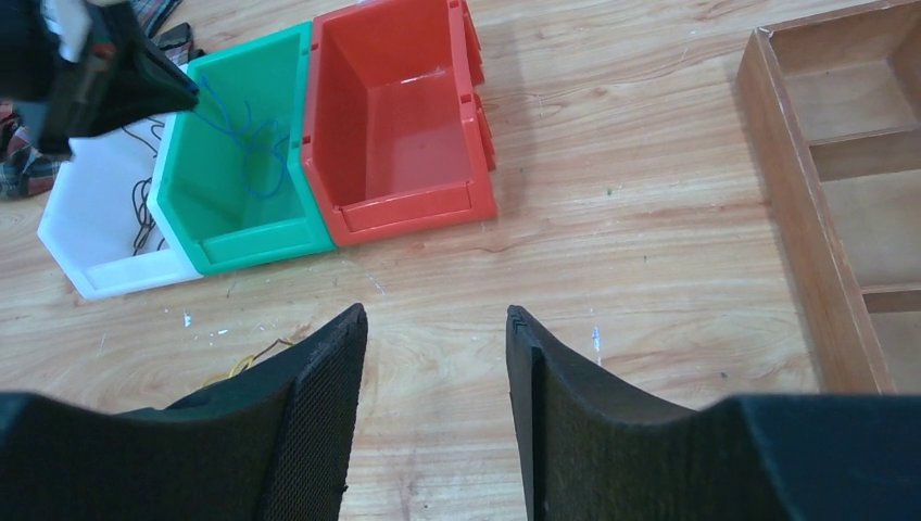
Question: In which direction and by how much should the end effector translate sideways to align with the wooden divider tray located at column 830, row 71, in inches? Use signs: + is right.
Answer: +9.9

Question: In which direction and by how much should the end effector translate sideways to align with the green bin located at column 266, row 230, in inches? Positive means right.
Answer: -5.3

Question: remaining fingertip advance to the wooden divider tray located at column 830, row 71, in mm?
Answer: 211

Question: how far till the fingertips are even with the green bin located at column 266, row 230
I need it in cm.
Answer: 15.5

